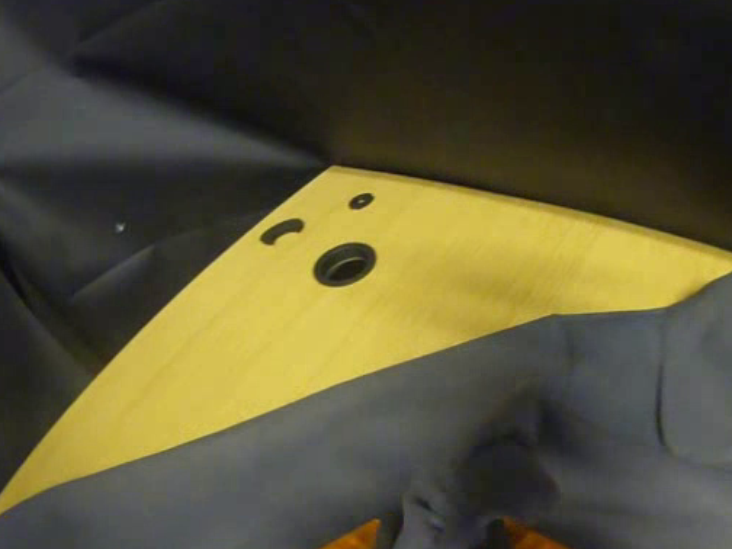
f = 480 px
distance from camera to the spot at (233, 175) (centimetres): 53
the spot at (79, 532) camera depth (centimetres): 24
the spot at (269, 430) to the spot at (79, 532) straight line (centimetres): 19
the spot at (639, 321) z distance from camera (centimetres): 25
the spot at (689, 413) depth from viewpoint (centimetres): 20
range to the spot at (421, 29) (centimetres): 24
